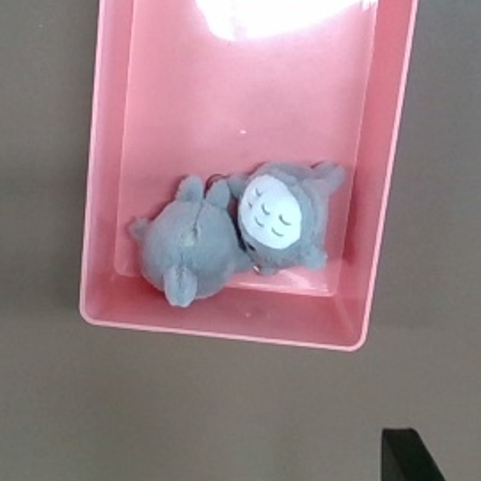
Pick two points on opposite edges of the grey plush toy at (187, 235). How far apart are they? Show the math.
True size ~ 9.3 cm
Opposite edges: (176, 197), (205, 297)
Size in the image = sqrt((205 - 176)**2 + (297 - 197)**2) = 104 px
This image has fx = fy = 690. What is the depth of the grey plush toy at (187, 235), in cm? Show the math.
Depth = focal length * true size / size in the image = 690 * 9.3 / 104 = 61.7 cm
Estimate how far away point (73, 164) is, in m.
0.650
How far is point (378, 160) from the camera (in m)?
0.573
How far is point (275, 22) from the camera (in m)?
0.619
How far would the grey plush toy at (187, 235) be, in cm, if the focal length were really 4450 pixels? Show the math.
Depth = focal length * true size / size in the image = 4450 * 9.3 / 104 = 397.9 cm
